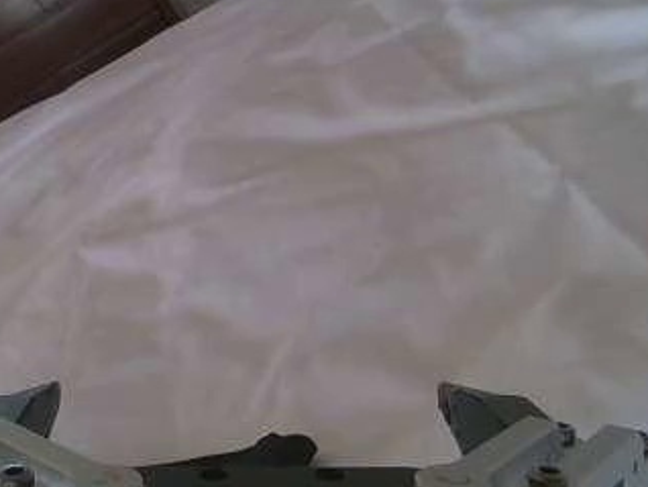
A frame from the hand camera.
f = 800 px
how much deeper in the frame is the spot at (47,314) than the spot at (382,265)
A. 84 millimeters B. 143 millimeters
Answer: B. 143 millimeters
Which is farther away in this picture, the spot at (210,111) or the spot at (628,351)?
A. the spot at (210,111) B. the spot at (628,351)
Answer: A. the spot at (210,111)
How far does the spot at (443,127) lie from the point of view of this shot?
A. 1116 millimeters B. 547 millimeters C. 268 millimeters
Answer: B. 547 millimeters
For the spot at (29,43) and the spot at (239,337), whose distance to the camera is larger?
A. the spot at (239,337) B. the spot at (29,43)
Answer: B. the spot at (29,43)
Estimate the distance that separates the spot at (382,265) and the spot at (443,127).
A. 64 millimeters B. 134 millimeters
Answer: B. 134 millimeters
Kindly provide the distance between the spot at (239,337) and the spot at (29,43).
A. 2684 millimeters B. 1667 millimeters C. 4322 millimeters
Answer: A. 2684 millimeters
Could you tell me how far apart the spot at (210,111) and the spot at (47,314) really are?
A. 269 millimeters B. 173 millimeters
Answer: A. 269 millimeters
